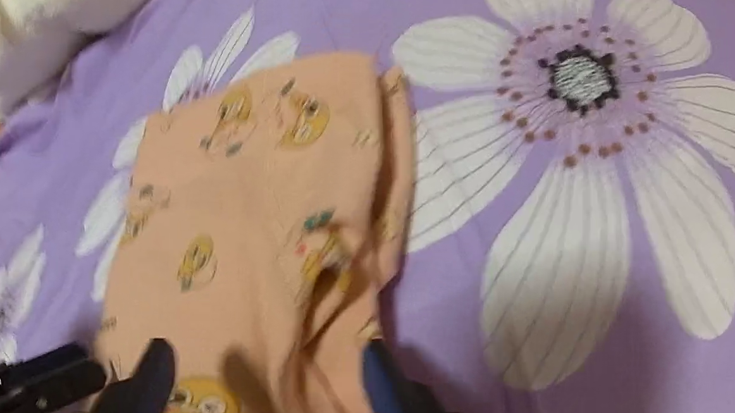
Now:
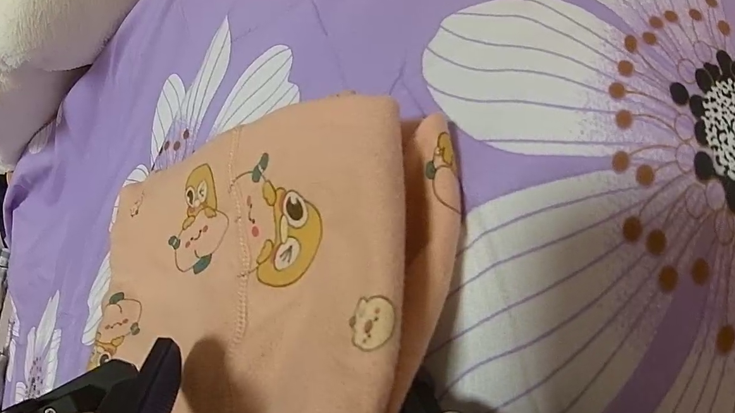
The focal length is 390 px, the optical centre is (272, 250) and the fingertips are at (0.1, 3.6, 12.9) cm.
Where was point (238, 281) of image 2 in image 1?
[264, 154]
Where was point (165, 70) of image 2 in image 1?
[186, 41]
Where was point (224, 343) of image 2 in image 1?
[252, 187]
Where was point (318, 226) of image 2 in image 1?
[327, 114]
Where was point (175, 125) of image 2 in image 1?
[194, 81]
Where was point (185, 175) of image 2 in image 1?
[217, 100]
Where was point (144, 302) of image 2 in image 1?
[173, 186]
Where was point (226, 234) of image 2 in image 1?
[256, 130]
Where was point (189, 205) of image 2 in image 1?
[222, 117]
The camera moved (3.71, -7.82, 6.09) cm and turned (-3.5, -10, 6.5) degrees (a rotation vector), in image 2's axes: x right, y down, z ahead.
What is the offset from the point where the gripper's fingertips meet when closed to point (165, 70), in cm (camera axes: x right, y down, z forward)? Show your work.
Match in image 1: (186, 41)
Lens distortion: too large to triangulate
Depth ~ 29.7 cm
Right of the camera ~ -9.1 cm
Down from the camera ~ -15.3 cm
From the fingertips = (right, down, depth) - fingertips = (-9.1, -15.3, 29.7) - (0.1, 3.6, 12.9) = (-9.2, -18.9, 16.8) cm
Between the fingers? no
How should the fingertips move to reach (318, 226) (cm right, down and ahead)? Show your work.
Match in image 1: (327, 114)
Lens distortion: too large to triangulate
Depth ~ 11.2 cm
Right of the camera = (x - centre x) * depth / focal length = (318 - 272) * 11.2 / 390 = 1.3 cm
Down from the camera = (y - centre y) * depth / focal length = (226 - 250) * 11.2 / 390 = -0.7 cm
From the fingertips = (right, down, depth) - fingertips = (1.3, -0.7, 11.2) - (0.1, 3.6, 12.9) = (1.2, -4.3, -1.7) cm
Between the fingers? no
